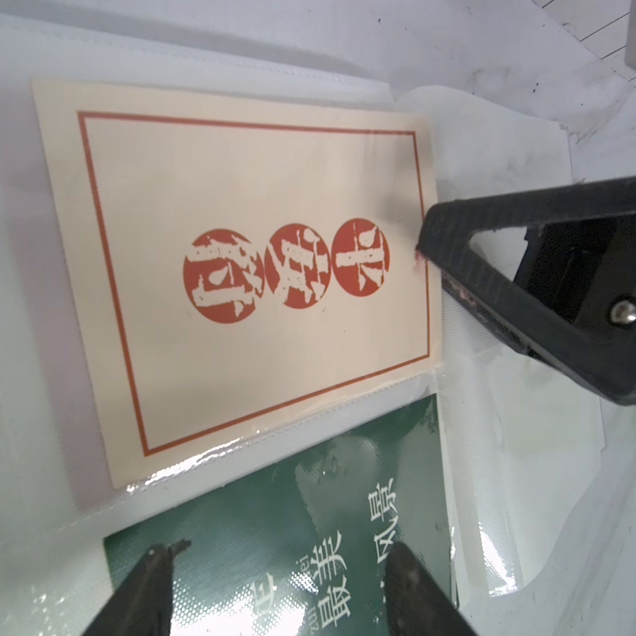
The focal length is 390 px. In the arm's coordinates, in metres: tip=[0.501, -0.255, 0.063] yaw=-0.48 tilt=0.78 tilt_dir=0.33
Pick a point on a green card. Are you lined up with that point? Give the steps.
Green card: pixel (280, 608)
Going straight down, the gripper lands at: (203, 514)
Gap right in the image: about 0.030 m
Gap up in the image: about -0.036 m
Image right, in the arm's axes = (cos(yaw), sin(yaw)) = (cos(-0.48), sin(-0.48)) = (0.887, -0.462)
Image up, in the arm's axes = (-sin(yaw), cos(yaw)) = (0.462, 0.887)
Move = gap right * image right + gap up * image up = 0.030 * (0.887, -0.462) + (-0.036) * (0.462, 0.887) = (0.010, -0.046) m
Target = tip + move = (0.501, -0.255) + (0.010, -0.046) = (0.511, -0.301) m
Distance to move = sqrt(0.010^2 + (-0.046)^2) = 0.047 m
Lined up (within 0.02 m)? 0.047 >= 0.02, so no
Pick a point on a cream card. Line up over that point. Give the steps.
Cream card: pixel (242, 213)
Going straight down, the gripper lands at: (203, 514)
Gap right in the image: about 0.010 m
Gap up in the image: about 0.093 m
Image right, in the arm's axes = (cos(yaw), sin(yaw)) = (cos(-0.48), sin(-0.48)) = (0.887, -0.462)
Image up, in the arm's axes = (-sin(yaw), cos(yaw)) = (0.462, 0.887)
Move = gap right * image right + gap up * image up = 0.010 * (0.887, -0.462) + 0.093 * (0.462, 0.887) = (0.052, 0.078) m
Target = tip + move = (0.501, -0.255) + (0.052, 0.078) = (0.553, -0.177) m
Distance to move = sqrt(0.052^2 + 0.078^2) = 0.094 m
Lined up already (within 0.02 m)? 0.094 >= 0.02, so no
